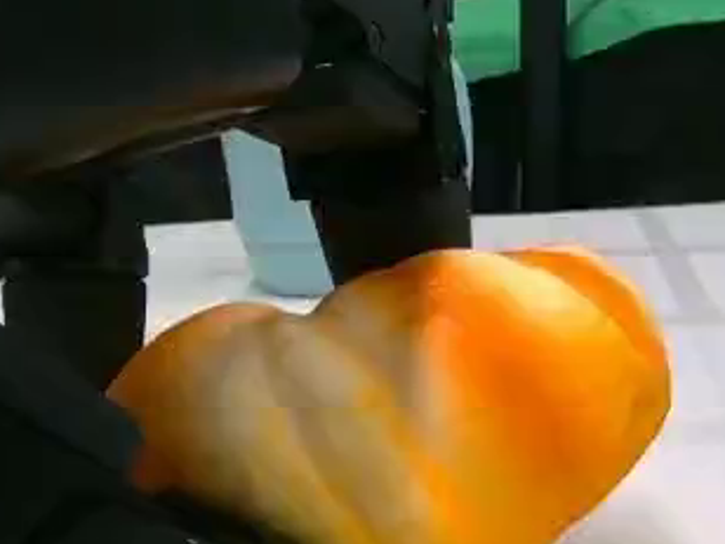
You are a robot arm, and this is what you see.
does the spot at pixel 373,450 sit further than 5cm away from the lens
Yes
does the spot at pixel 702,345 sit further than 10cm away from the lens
Yes
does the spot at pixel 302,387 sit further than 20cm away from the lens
No
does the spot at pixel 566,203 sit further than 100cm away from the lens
No
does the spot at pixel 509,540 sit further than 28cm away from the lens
No
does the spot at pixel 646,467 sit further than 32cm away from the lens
No
